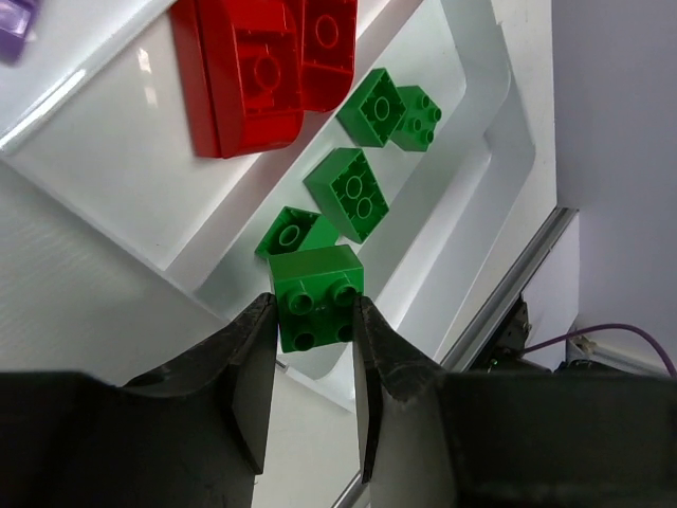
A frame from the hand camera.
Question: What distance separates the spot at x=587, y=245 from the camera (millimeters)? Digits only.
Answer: 631

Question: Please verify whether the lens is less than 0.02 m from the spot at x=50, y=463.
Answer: No.

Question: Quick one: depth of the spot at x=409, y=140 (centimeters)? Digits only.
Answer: 27

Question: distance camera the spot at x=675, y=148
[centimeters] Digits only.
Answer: 48

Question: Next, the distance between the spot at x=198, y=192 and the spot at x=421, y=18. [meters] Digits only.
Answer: 0.20

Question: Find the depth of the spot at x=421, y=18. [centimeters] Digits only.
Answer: 28

